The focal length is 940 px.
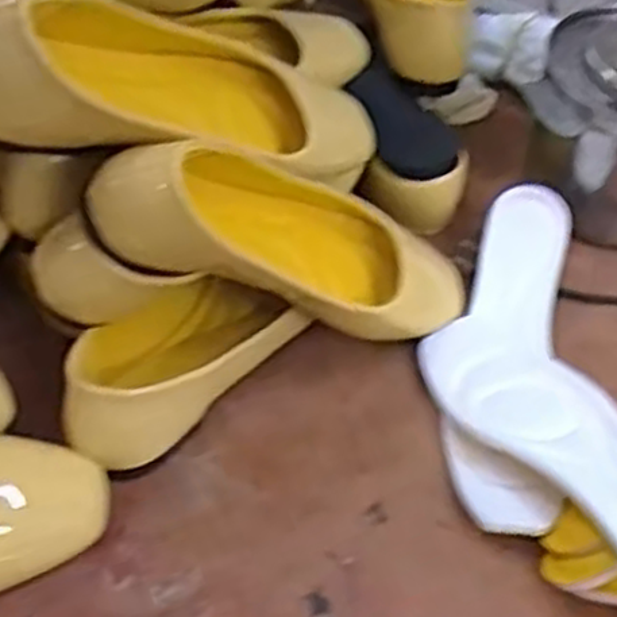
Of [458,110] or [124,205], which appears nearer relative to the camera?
[124,205]

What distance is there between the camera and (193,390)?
512 millimetres

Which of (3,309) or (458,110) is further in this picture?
(458,110)

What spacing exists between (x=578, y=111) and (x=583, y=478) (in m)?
0.25

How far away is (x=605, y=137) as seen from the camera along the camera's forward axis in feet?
1.95

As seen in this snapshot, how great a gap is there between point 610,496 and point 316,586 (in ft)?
0.52

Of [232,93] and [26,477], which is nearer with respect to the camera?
[26,477]

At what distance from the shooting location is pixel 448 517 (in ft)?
1.67

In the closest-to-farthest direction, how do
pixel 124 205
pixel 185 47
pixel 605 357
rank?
pixel 124 205 < pixel 185 47 < pixel 605 357

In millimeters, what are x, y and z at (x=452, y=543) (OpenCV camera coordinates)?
(78, 126, 500)

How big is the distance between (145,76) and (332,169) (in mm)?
116

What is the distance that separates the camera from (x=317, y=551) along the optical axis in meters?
0.50

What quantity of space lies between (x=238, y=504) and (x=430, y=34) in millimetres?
339

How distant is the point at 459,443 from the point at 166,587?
0.17m

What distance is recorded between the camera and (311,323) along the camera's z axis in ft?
1.92

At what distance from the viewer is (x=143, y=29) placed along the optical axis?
511 millimetres

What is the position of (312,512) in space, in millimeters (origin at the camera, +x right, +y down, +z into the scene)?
(3, 112, 521)

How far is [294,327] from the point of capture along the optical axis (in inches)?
22.43

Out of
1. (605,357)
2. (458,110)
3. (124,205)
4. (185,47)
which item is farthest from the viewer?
(458,110)

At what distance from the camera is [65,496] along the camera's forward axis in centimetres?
50.5

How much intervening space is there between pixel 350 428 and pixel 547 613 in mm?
153

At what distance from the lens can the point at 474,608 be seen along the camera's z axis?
477 millimetres

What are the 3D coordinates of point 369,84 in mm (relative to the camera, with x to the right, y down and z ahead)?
(44, -156, 656)
